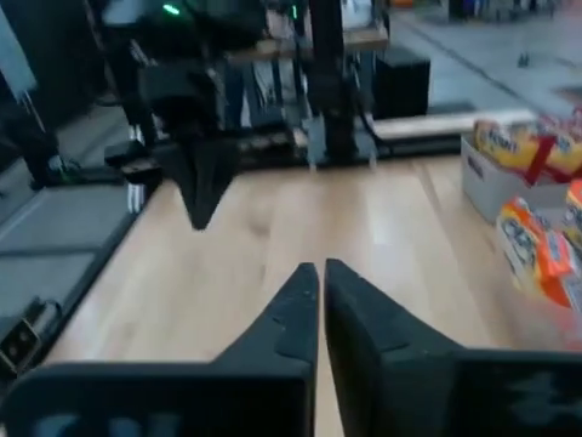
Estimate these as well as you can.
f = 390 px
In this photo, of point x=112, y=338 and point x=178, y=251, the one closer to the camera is point x=112, y=338.
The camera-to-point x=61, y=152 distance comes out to 799 mm.
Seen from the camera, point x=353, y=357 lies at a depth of 78 mm.
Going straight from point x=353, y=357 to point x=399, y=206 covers 539 mm.
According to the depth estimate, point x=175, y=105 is 352 mm from the camera.
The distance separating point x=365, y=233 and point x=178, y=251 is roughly 265 mm.
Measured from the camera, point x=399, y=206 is 594 mm away.
